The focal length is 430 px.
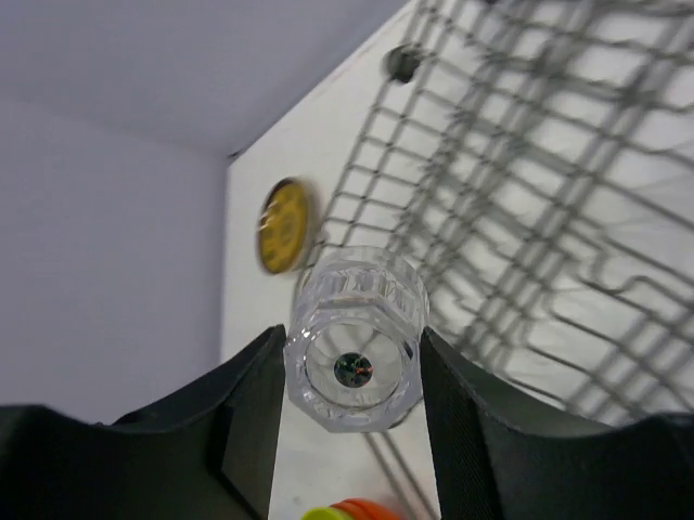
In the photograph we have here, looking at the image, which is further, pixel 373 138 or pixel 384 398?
pixel 373 138

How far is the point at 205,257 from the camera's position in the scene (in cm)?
92.9

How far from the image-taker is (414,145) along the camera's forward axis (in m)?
0.470

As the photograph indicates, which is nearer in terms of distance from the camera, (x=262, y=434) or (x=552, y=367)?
(x=262, y=434)

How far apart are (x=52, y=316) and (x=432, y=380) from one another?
2.764 feet

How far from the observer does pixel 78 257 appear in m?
0.783

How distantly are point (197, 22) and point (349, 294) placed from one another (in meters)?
0.602

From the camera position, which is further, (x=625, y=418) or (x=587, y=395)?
(x=587, y=395)

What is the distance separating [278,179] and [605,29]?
1.753 feet

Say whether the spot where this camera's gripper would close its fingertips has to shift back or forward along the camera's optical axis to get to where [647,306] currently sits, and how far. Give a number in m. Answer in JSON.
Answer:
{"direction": "forward", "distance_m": 0.124}

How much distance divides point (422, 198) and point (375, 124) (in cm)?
14.3

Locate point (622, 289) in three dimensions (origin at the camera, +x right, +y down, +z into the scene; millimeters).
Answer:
(181, 16, 287)

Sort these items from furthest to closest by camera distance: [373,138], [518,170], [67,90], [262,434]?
[67,90], [373,138], [518,170], [262,434]

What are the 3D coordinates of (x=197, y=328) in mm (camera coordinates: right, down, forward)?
(-332, 130, 894)

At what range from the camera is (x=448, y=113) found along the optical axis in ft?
1.416

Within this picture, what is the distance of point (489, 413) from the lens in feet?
0.232

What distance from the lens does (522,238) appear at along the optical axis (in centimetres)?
35.0

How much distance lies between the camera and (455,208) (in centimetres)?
41.0

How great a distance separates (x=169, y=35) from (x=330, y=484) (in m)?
0.655

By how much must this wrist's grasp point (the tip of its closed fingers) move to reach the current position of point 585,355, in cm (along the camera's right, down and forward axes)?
(16.5, 4.6, 15.3)

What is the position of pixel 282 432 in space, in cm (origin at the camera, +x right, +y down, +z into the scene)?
(-11.0, 25.0, 64.0)

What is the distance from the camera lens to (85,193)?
0.807 meters

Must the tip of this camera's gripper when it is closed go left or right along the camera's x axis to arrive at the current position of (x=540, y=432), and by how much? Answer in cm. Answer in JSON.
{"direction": "right", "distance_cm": 2.4}

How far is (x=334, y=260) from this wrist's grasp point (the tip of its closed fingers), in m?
0.024

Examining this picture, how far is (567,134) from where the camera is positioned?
1.075 ft

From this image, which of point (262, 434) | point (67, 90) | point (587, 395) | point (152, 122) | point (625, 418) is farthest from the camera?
point (152, 122)

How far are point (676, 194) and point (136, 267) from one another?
860mm
